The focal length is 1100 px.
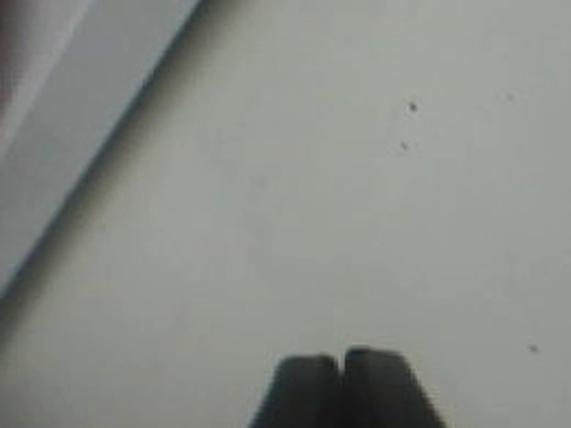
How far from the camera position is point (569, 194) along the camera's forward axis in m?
0.21

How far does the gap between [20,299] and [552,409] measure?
0.21m

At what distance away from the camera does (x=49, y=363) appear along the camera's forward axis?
36.3 centimetres

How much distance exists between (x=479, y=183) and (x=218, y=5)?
0.10m

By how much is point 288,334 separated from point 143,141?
7.6 centimetres

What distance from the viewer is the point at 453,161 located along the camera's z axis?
22.7 centimetres

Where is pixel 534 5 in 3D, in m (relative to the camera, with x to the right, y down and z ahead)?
(0.048, -0.040, 0.208)

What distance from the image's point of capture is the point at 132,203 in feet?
1.05

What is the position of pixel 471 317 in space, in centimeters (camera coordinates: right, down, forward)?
(3.8, 2.1, 22.7)

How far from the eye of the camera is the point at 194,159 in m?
0.30

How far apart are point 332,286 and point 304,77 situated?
0.164 feet

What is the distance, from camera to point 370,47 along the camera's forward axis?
0.797ft

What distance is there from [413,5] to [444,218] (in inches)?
1.81

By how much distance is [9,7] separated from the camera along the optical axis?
0.863 feet

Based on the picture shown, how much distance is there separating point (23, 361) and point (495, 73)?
0.717ft

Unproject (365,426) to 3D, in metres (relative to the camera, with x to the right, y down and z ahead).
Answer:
(0.007, 0.019, 0.099)

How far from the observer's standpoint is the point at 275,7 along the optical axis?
0.872 ft

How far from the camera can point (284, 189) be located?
0.27 metres
